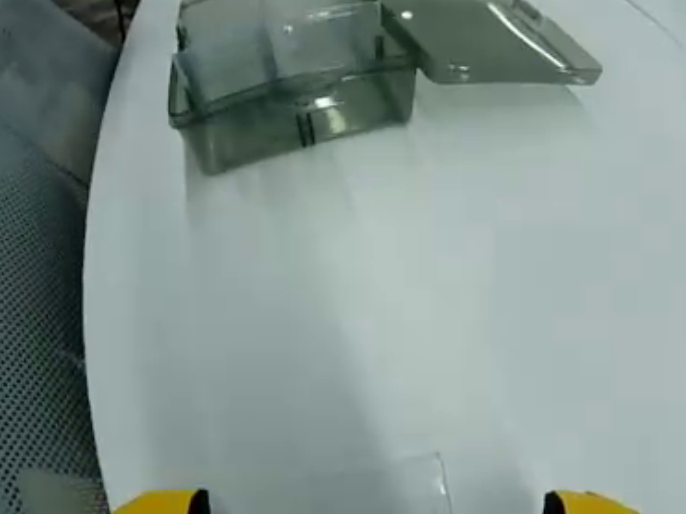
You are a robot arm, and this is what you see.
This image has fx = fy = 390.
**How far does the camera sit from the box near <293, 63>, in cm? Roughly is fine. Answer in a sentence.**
The distance from the camera to the box near <293, 63> is 20 centimeters.

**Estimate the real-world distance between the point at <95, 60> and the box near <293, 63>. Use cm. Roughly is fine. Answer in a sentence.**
As the crow flies, the point at <95, 60> to the box near <293, 63> is 23 centimeters.

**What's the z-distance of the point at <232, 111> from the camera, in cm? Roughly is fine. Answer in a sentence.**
The camera sees the point at <232, 111> at a depth of 16 centimeters.

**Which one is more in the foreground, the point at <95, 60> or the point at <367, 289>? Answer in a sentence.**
Between the point at <95, 60> and the point at <367, 289>, the one that comes first in depth is the point at <367, 289>.

